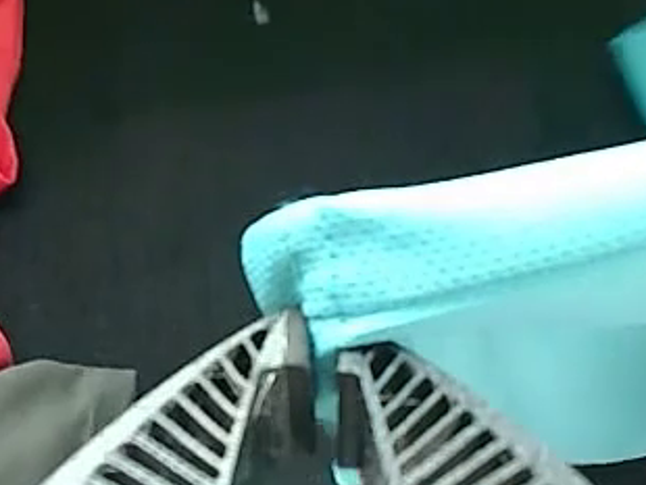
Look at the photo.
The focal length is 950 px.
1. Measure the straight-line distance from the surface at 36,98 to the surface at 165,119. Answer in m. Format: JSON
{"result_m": 0.077}
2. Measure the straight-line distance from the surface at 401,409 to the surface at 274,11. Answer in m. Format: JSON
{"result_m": 0.447}
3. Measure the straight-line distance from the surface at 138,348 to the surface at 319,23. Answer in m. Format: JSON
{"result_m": 0.205}
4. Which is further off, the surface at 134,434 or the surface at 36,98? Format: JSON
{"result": "surface at 36,98"}
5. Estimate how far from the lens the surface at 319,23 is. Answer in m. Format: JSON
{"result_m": 0.524}
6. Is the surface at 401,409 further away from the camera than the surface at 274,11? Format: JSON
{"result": false}
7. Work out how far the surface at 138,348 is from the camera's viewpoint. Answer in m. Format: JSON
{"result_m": 0.445}
